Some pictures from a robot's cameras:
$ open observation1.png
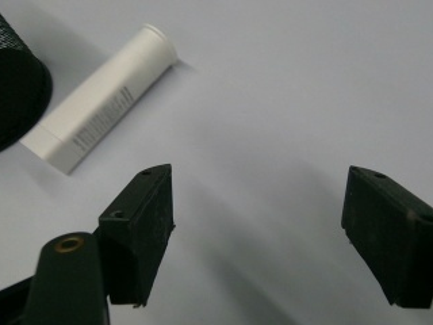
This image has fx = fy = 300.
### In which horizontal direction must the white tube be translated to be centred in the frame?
right

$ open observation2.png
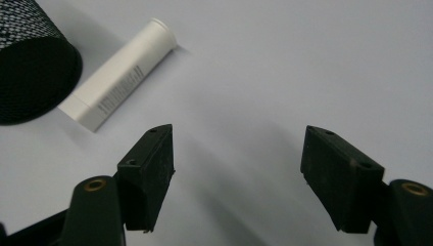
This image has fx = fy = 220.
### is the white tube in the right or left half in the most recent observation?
left

